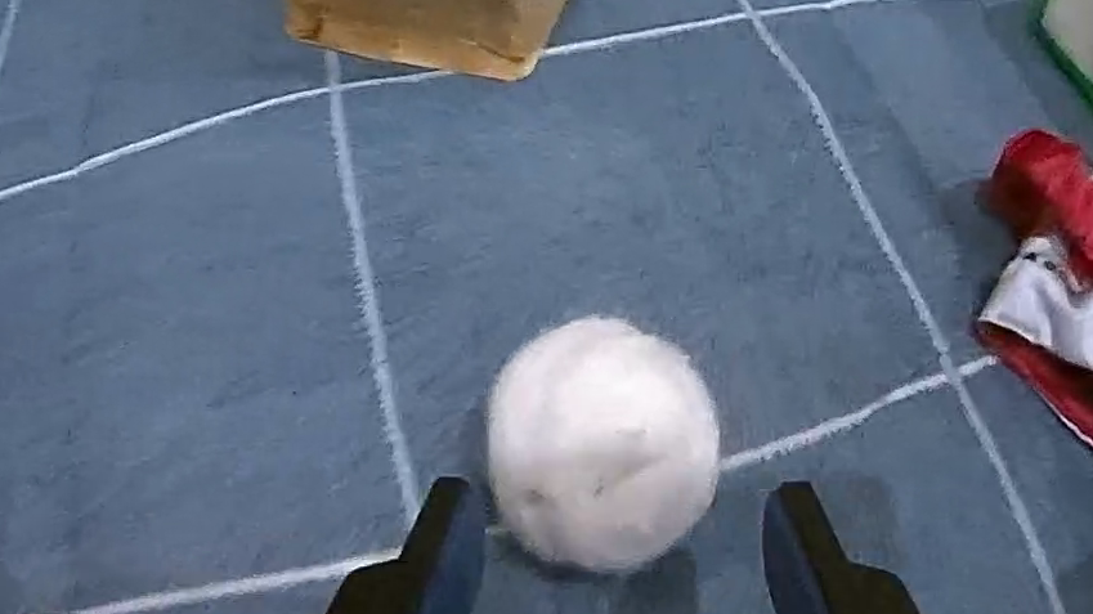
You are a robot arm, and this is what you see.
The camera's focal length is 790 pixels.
> Tell me how wide the white fluffy ball at x=603, y=417 is. Answer in cm. Leave out the unit.
4
